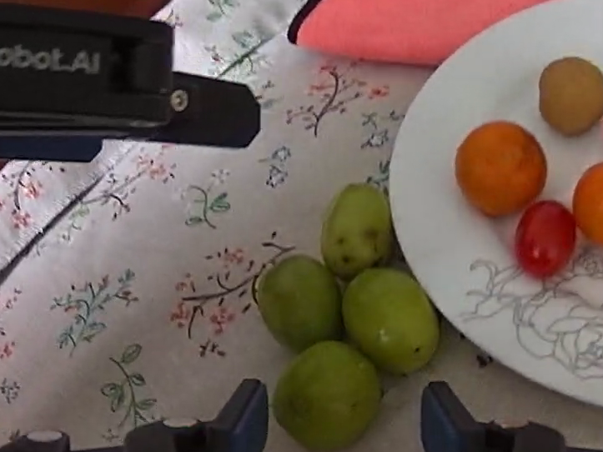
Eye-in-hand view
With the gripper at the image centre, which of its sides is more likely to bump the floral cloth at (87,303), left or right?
Left
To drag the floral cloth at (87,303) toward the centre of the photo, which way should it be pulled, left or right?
Right
